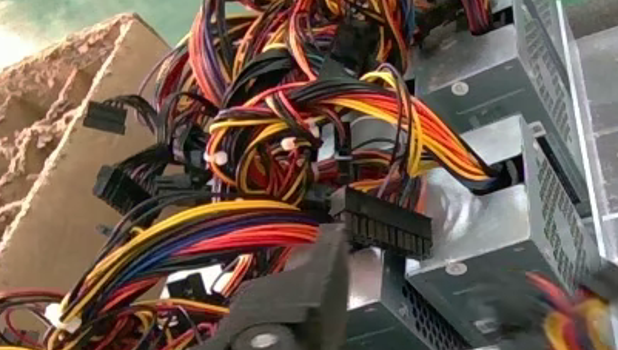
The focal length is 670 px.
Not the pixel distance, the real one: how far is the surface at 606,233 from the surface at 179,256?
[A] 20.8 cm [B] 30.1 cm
B
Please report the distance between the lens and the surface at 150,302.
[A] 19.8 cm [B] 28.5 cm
B
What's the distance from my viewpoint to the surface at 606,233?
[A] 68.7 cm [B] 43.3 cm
B
